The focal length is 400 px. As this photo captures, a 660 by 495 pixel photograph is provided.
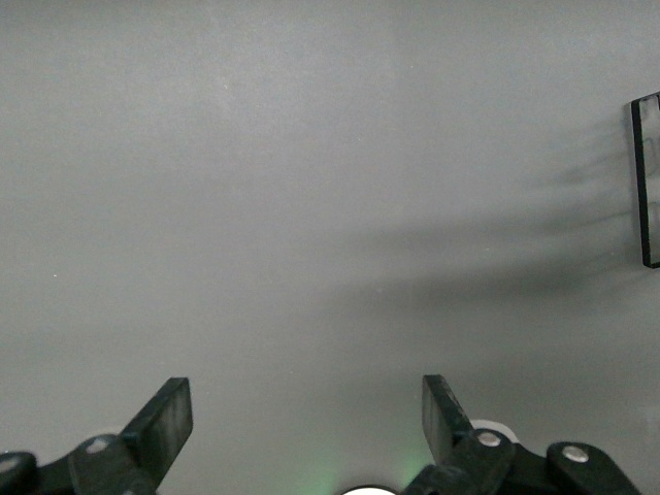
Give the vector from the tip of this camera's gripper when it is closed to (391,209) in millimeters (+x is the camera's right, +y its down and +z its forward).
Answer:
(88, -118, 369)

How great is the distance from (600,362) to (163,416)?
65.7 centimetres

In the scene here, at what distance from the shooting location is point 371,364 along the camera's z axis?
1.955 feet

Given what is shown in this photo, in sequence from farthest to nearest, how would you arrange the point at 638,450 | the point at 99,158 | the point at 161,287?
the point at 638,450 → the point at 161,287 → the point at 99,158

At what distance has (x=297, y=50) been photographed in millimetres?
482

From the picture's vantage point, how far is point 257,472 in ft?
2.140

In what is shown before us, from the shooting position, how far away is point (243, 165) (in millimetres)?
520

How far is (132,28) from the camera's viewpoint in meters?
0.477

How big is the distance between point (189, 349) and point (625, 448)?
2.287 feet

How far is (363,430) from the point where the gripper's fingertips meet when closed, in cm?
51.5

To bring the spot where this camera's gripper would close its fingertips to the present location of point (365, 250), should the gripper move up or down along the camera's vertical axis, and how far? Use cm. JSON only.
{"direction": "up", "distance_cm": 6.5}

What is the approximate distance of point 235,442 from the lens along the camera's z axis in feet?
2.092

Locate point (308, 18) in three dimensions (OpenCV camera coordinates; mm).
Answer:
(-29, -278, 472)

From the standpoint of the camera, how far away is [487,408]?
0.613m

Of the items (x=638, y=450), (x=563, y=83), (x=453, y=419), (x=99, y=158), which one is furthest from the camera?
(x=638, y=450)

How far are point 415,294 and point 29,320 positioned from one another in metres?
0.565

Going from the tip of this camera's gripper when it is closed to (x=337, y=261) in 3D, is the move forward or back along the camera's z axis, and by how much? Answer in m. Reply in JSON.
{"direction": "forward", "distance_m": 0.389}

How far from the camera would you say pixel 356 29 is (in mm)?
475

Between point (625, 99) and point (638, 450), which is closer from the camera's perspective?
point (625, 99)

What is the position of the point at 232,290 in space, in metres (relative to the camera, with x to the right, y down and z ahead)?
(-0.143, 0.054, 0.567)

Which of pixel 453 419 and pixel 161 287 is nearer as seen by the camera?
pixel 453 419

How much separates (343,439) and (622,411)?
1.418 ft

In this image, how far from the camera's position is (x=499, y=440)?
103mm

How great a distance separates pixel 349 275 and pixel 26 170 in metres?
0.452

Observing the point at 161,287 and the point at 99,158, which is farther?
the point at 161,287

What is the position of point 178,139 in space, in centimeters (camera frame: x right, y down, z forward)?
(-19.8, -14.4, 51.2)

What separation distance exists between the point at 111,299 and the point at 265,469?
1.193ft
